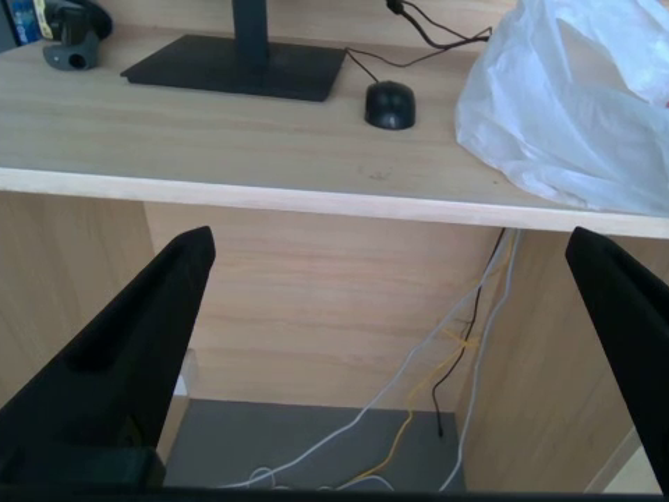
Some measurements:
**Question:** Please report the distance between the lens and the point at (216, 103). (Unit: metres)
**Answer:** 0.479 metres from the camera.

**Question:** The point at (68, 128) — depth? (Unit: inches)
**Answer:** About 16.2 inches from the camera.

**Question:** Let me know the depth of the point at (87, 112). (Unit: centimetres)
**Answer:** I'd estimate 44.6 centimetres.

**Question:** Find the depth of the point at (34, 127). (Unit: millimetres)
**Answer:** The depth is 411 millimetres.

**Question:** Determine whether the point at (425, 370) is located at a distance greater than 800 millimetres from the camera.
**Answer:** yes

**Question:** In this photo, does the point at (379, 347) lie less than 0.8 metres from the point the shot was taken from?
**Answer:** no

